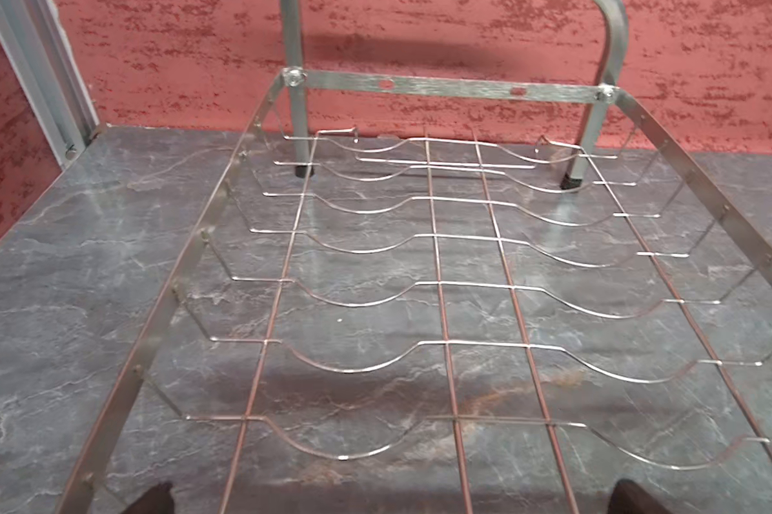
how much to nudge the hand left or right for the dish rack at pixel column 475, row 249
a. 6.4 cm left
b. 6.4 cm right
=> b. 6.4 cm right
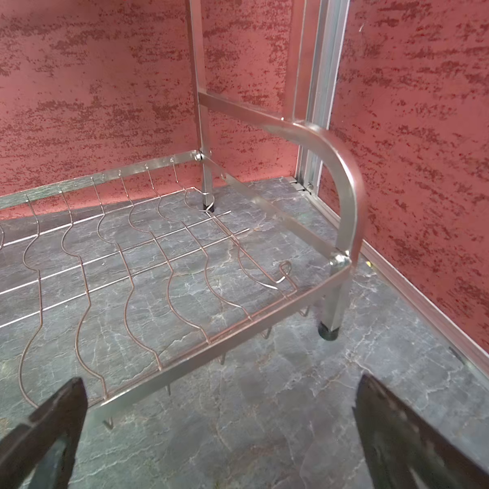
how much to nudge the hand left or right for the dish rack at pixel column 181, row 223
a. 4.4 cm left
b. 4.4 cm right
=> a. 4.4 cm left
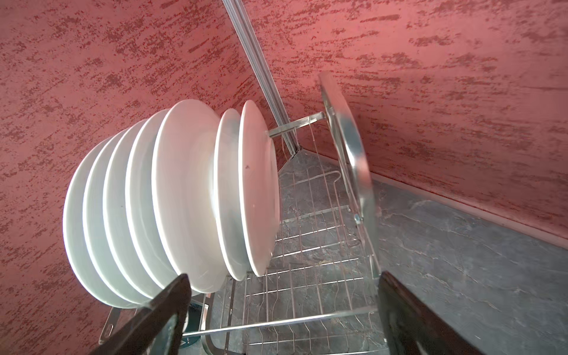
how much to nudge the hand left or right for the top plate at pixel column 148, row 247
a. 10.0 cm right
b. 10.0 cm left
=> b. 10.0 cm left
